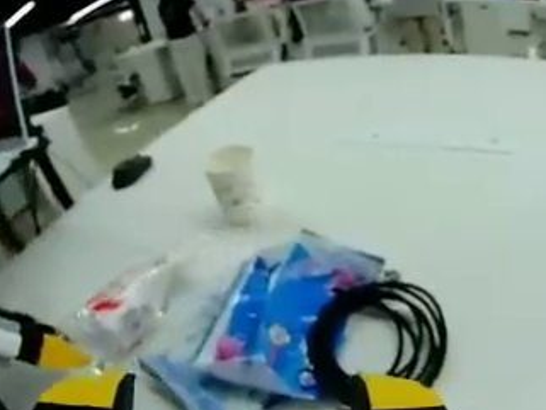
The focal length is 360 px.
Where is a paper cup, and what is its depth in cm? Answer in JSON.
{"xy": [228, 170], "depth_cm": 40.4}
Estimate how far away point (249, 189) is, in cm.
42.2
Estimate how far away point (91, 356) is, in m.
0.28
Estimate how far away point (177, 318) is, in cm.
34.7
